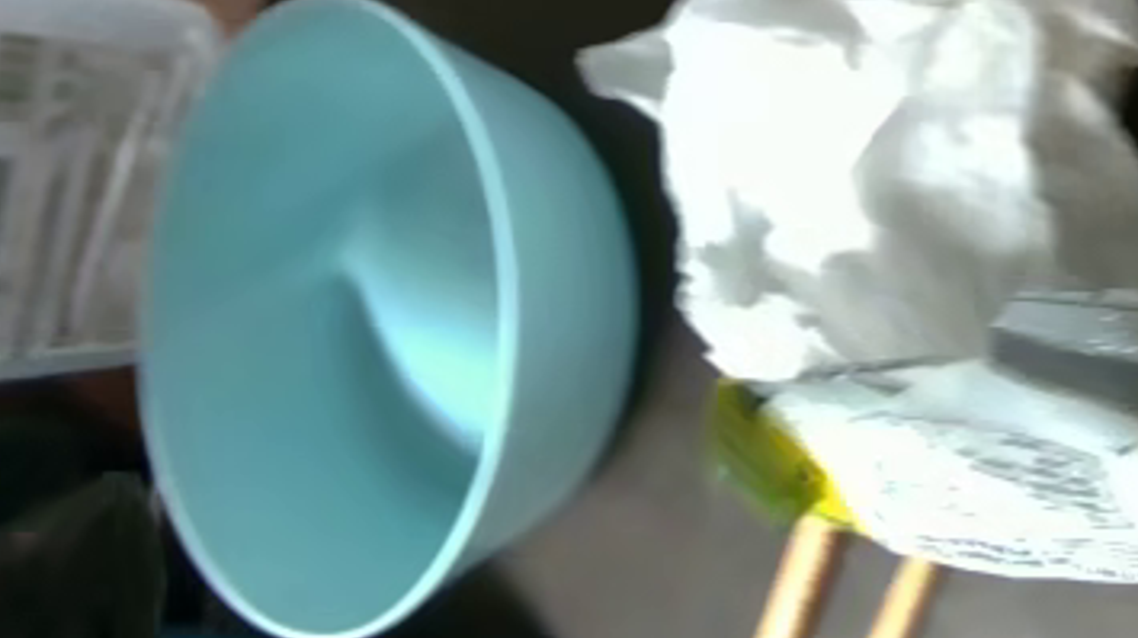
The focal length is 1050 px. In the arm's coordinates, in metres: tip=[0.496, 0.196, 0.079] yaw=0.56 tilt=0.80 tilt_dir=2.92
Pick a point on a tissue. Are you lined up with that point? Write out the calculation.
Tissue: pixel (905, 174)
Spot straight below the gripper: (903, 493)
Gap right in the picture ≈ -0.002 m
Gap up in the picture ≈ 0.039 m
Picture right, in the arm's axes = (cos(yaw), sin(yaw)) = (cos(0.56), sin(0.56)) = (0.847, 0.531)
Picture up, in the arm's axes = (-sin(yaw), cos(yaw)) = (-0.531, 0.847)
Move = gap right × picture right + gap up × picture up = -0.002 × (0.847, 0.531) + 0.039 × (-0.531, 0.847) = (-0.022, 0.032) m
Goal = tip + move = (0.496, 0.196) + (-0.022, 0.032) = (0.474, 0.228) m
Distance to move = √((-0.022)² + 0.032²) = 0.039 m
Lined up (within 0.02 m)? 0.039 ≥ 0.02, so no
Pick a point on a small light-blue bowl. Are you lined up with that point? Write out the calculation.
Small light-blue bowl: pixel (392, 309)
Spot straight below the gripper: (903, 493)
Gap right in the picture ≈ -0.152 m
Gap up in the picture ≈ 0.019 m
Picture right, in the arm's axes = (cos(yaw), sin(yaw)) = (cos(0.56), sin(0.56)) = (0.847, 0.531)
Picture up, in the arm's axes = (-sin(yaw), cos(yaw)) = (-0.531, 0.847)
Move = gap right × picture right + gap up × picture up = -0.152 × (0.847, 0.531) + 0.019 × (-0.531, 0.847) = (-0.139, -0.065) m
Goal = tip + move = (0.496, 0.196) + (-0.139, -0.065) = (0.357, 0.131) m
Distance to move = √((-0.139)² + (-0.065)²) = 0.153 m
Lined up (within 0.02 m)? 0.153 ≥ 0.02, so no
